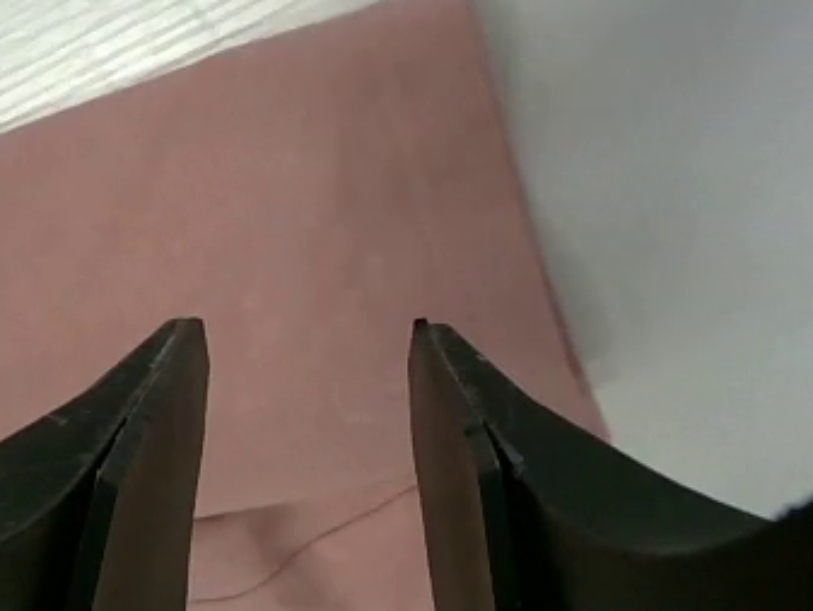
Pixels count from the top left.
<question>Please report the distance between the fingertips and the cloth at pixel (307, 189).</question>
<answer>10.1 cm</answer>
